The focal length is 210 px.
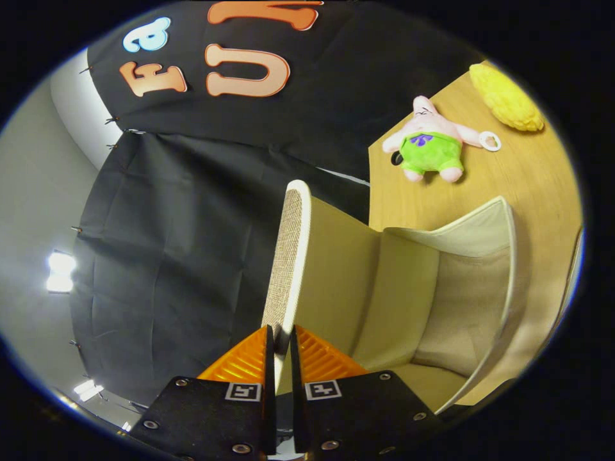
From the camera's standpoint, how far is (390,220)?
1.965 feet

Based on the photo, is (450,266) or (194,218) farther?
(194,218)

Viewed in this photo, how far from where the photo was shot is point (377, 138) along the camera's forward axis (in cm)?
80.2

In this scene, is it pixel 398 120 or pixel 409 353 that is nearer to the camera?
pixel 409 353

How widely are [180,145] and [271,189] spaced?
59.3 cm

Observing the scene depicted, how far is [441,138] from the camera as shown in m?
0.301

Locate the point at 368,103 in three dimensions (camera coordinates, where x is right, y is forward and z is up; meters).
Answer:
(0.243, 0.611, 0.529)

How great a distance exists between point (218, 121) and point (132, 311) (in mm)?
1117

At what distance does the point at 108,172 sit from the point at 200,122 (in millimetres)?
625

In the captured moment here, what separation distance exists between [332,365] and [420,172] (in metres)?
0.431

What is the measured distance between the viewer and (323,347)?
10.7 cm

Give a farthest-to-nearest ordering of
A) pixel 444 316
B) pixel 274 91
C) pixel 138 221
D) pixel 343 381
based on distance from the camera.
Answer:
pixel 138 221, pixel 274 91, pixel 444 316, pixel 343 381

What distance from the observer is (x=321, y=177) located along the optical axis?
106.5cm

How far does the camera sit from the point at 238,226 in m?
0.894

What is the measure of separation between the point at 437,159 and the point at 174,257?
38.67 inches

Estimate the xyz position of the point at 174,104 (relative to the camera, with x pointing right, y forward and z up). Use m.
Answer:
(-0.591, 0.668, 0.709)

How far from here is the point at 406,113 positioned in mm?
607

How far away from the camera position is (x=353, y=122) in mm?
740

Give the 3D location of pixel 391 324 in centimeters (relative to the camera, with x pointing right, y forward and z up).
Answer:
(12.7, 26.2, -15.4)

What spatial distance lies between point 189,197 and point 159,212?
171 mm

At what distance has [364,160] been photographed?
983 mm

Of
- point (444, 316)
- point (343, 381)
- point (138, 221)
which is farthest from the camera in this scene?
point (138, 221)

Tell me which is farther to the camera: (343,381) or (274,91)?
(274,91)
